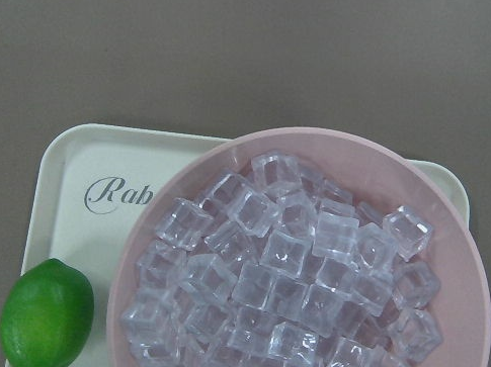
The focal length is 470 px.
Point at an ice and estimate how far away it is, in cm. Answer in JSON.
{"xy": [412, 232], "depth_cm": 28.5}
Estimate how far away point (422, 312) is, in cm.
29.3
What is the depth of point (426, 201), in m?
0.272
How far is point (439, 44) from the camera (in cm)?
37.0
